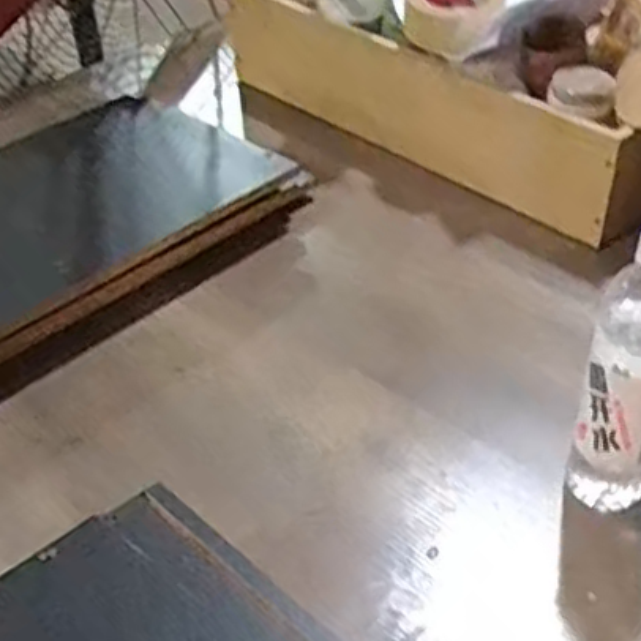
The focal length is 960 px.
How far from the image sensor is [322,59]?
3.920 ft

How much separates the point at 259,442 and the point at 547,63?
542 mm

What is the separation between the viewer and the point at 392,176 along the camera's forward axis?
1.157 meters

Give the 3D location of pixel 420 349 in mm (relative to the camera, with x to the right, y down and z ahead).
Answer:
(93, 28, 887)

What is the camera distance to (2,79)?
1.431 metres

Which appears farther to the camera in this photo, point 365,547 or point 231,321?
point 231,321

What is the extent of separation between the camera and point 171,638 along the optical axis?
0.515m

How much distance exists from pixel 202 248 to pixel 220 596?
495mm

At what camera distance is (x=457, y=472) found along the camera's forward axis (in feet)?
2.469

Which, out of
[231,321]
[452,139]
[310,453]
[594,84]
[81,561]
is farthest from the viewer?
[452,139]

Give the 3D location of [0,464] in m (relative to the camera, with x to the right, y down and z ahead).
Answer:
(-0.249, 0.116, 0.770)

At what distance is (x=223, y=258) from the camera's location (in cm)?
99.8

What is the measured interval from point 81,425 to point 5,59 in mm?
757

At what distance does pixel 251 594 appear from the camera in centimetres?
55.2

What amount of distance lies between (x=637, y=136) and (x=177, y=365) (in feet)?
1.627

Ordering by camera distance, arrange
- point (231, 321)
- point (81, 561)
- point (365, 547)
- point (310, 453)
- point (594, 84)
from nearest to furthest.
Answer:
point (81, 561) < point (365, 547) < point (310, 453) < point (231, 321) < point (594, 84)

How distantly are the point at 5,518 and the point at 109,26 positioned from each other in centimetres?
86.8

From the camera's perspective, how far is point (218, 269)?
0.995m

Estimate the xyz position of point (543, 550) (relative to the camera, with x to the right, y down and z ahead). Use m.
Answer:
(0.166, 0.170, 0.683)

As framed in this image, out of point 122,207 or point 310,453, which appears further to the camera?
point 122,207

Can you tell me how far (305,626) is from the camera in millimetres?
548

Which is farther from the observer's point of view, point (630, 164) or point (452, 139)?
point (452, 139)

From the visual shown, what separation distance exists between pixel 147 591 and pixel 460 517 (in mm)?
270
